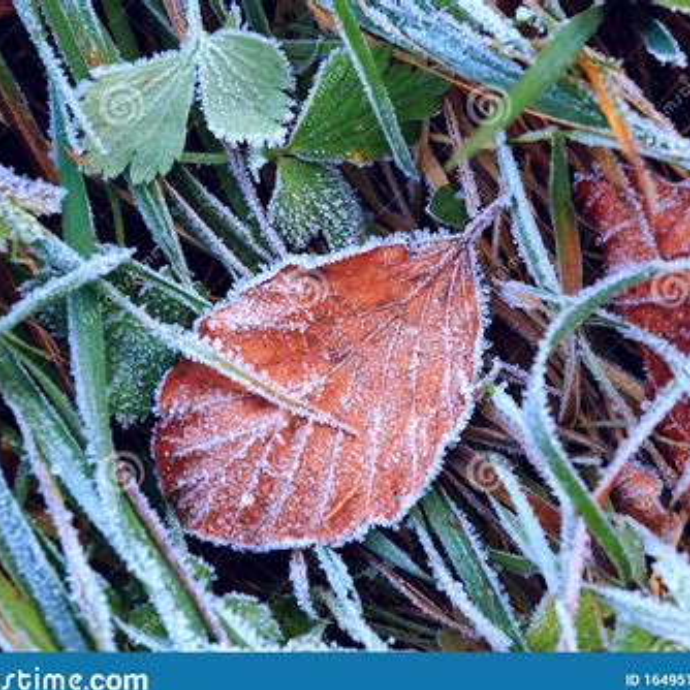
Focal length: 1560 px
[request] Need depth of the brown fallen leaf at (343, 370) from the camera.
[reply] about 27.2 centimetres
[request] How far back from the lens is the spot at (191, 436)?
[reply] about 26.8 centimetres
[request] Are the camera and the spot at (370, 151) separated by more than 13 centimetres?
[reply] yes
[request] How far off is the spot at (476, 79) from whoever took this picture?
[reply] about 27.1 centimetres
[request] Tell me the distance from the viewpoint to the spot at (114, 42).
[reply] about 28.2 centimetres
